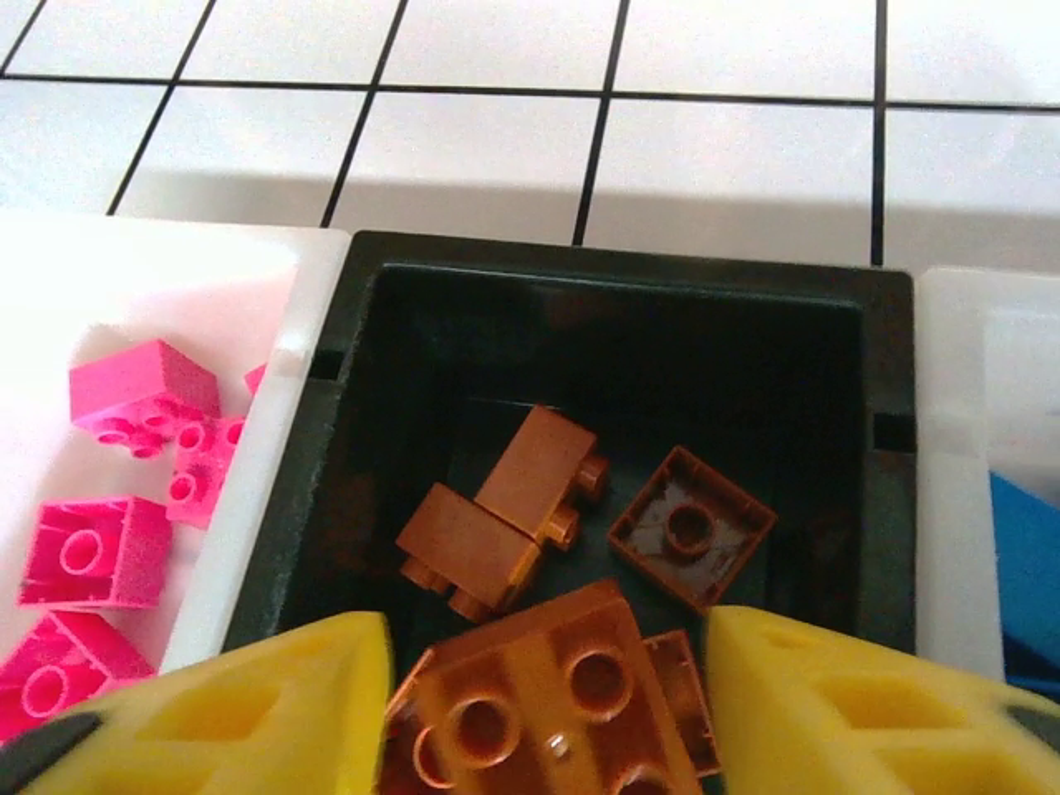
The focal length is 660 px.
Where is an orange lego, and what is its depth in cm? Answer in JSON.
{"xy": [547, 467], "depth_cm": 16.9}
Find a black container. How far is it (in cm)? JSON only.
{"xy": [770, 368], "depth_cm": 15.2}
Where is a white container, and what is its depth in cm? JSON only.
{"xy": [237, 297], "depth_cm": 17.2}
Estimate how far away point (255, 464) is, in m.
0.134
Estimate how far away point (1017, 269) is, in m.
0.205
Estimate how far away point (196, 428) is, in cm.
20.4
